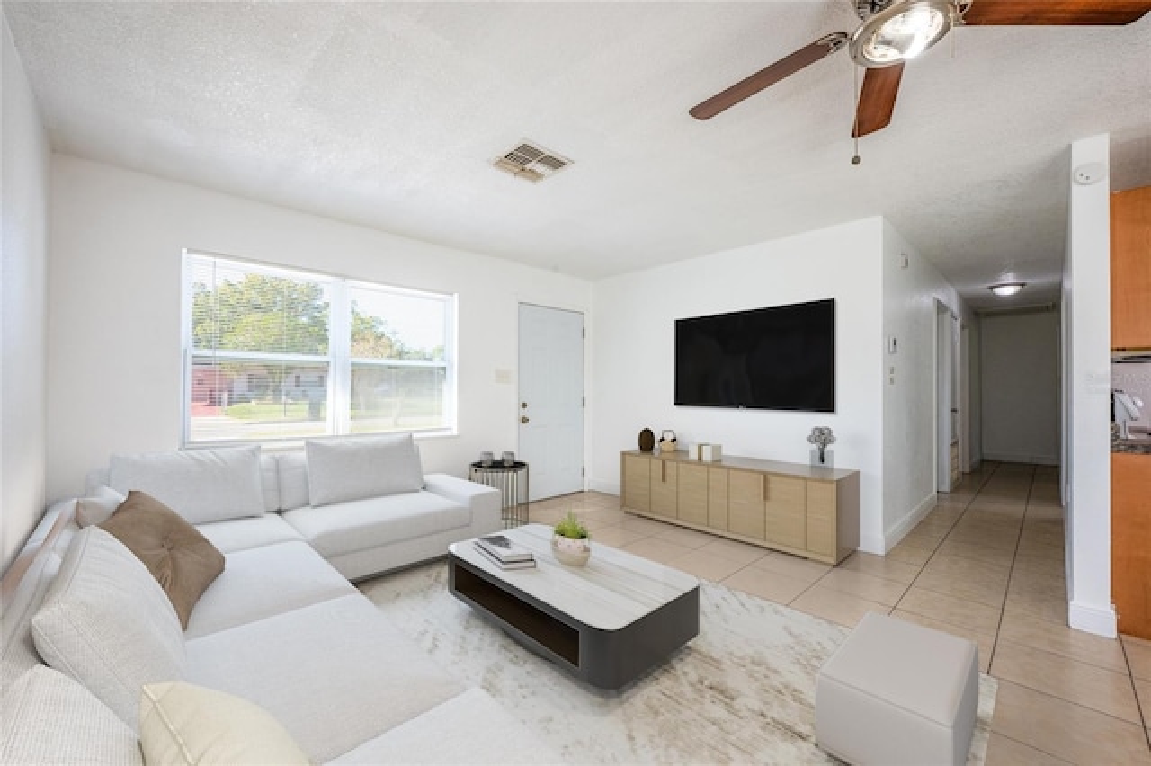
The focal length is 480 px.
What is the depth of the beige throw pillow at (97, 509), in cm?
187.5
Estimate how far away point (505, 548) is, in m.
2.48
